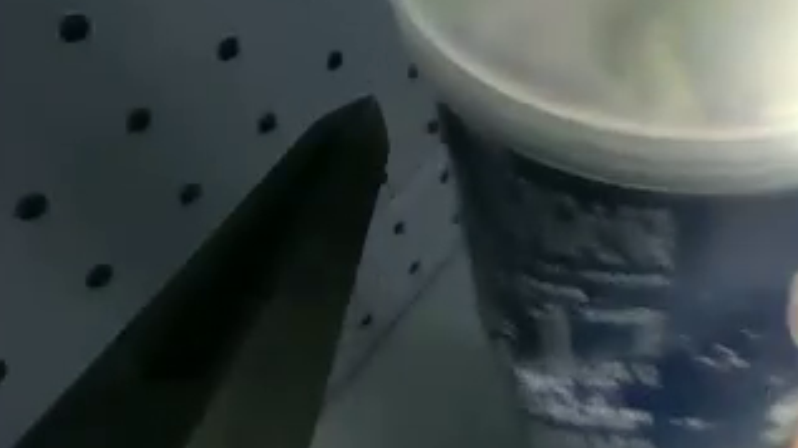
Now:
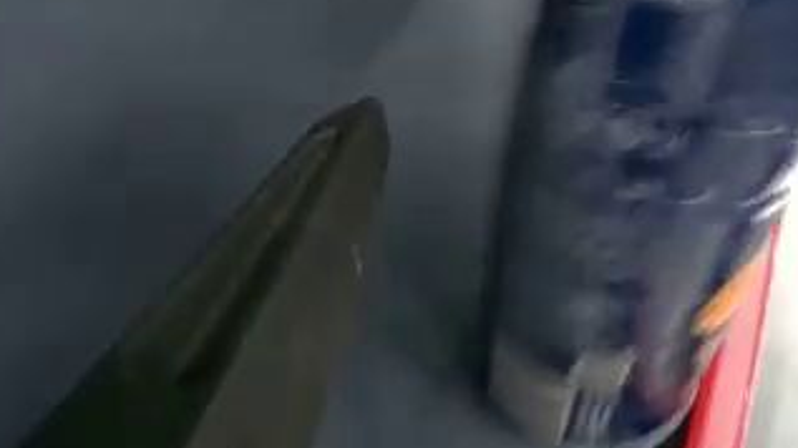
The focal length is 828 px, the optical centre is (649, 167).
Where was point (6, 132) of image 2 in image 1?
out of view
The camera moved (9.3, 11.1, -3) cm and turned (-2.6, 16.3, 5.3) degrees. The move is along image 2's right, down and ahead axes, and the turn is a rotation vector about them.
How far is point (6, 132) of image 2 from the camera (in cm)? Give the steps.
Same point in image 1: out of view, so can't triangulate
Depth ≈ 26.6 cm
